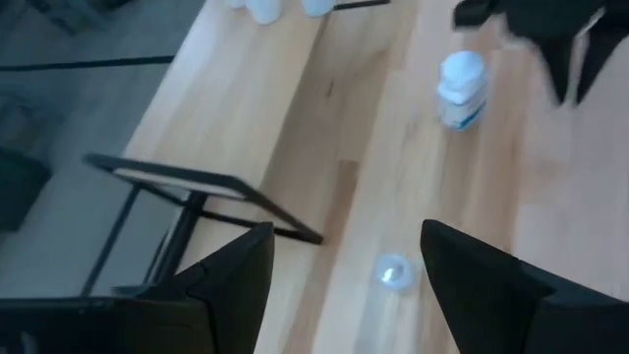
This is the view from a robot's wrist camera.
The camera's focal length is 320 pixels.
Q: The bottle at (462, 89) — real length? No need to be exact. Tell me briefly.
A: 9 cm, roughly.
